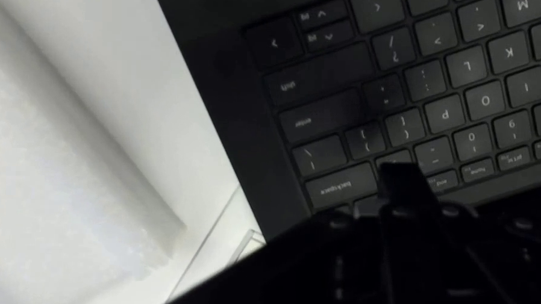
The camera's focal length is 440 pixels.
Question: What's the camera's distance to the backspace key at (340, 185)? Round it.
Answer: 21 centimetres.

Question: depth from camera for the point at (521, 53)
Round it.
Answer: 18 centimetres.

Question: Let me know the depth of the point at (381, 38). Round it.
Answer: 18 centimetres.

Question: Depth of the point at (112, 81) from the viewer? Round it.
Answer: 20 centimetres.

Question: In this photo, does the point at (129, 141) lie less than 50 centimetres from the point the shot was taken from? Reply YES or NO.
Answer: YES.

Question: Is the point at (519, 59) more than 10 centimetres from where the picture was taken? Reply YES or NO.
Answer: YES.

